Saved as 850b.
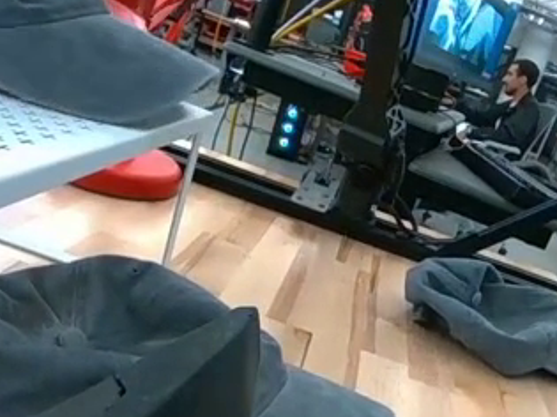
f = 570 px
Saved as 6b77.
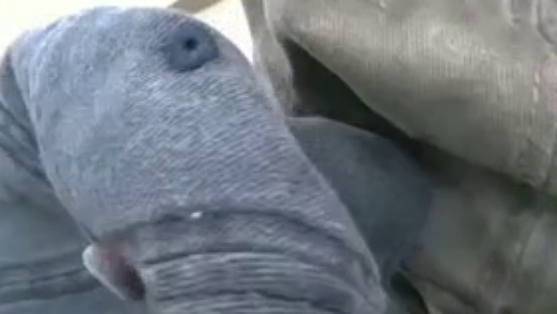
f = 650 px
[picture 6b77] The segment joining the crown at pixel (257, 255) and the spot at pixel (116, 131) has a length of 28 mm.
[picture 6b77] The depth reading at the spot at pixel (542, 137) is 110 mm.
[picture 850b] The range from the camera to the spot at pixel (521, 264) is 788 mm.
